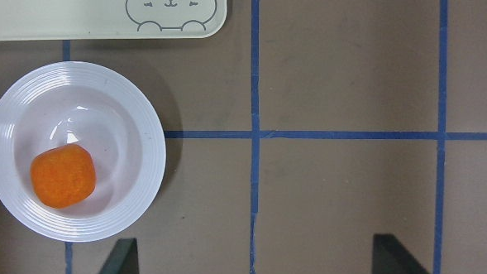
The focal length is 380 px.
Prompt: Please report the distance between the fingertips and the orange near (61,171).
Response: 13.5 inches from the fingertips.

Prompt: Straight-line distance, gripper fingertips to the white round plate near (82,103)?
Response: About 15.2 inches from the white round plate near (82,103).

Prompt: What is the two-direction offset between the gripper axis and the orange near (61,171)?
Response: Aligning the claw with the orange near (61,171) in gripper coordinates takes 7.8 inches to the left and 1.9 inches down.

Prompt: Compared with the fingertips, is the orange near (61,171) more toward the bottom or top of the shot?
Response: The orange near (61,171) is nearer the top of the shot than the fingertips.

